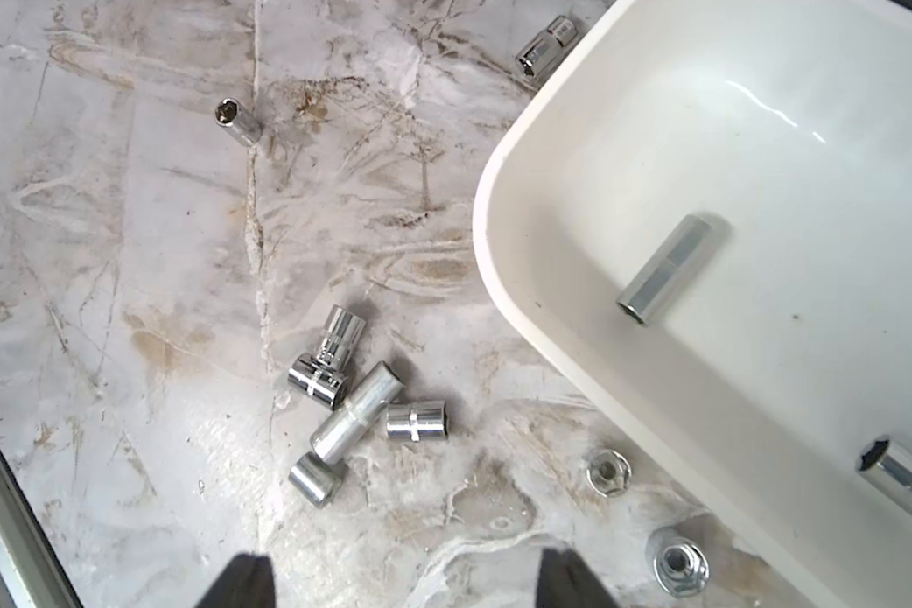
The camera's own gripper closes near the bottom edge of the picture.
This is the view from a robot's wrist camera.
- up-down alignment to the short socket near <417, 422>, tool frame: down 90 millimeters
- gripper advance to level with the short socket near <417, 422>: 134 millimeters
